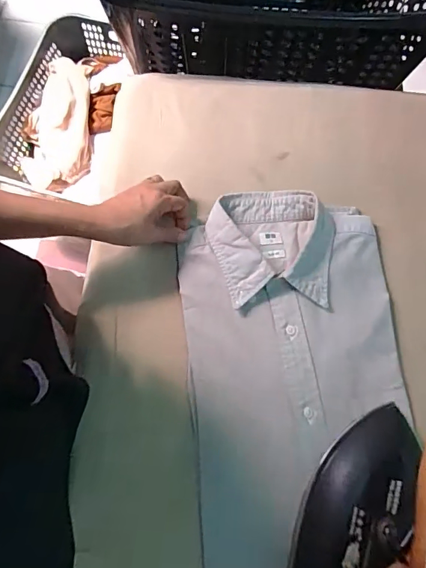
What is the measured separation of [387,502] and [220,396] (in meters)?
0.179

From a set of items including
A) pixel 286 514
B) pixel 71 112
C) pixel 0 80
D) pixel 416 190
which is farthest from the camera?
pixel 0 80

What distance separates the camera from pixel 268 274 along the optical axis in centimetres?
46.1

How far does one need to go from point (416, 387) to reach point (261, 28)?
47.3cm

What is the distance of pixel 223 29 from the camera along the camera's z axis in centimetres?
50.5

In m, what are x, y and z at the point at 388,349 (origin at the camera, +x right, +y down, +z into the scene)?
(0.195, 0.062, 0.475)

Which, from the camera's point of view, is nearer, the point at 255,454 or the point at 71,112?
the point at 255,454

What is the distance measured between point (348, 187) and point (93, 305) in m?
0.344

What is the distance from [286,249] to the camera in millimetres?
488

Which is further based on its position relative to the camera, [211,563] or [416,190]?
[416,190]

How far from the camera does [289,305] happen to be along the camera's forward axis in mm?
475

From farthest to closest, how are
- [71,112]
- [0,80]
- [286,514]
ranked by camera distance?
[0,80]
[71,112]
[286,514]

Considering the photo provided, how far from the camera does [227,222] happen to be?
470 mm

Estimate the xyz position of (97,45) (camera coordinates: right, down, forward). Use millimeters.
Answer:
(-366, -772, 1213)

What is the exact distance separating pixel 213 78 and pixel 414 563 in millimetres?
544

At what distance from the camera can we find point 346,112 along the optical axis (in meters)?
0.512

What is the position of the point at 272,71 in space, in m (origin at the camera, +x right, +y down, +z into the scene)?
(0.095, -0.336, 0.591)

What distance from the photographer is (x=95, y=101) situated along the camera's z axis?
1135mm

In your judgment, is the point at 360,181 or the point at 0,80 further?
the point at 0,80

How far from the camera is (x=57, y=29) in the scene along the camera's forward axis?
1136 millimetres

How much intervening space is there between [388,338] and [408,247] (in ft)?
0.383

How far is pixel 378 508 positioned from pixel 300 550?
8.3cm

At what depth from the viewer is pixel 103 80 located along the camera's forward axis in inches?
44.25
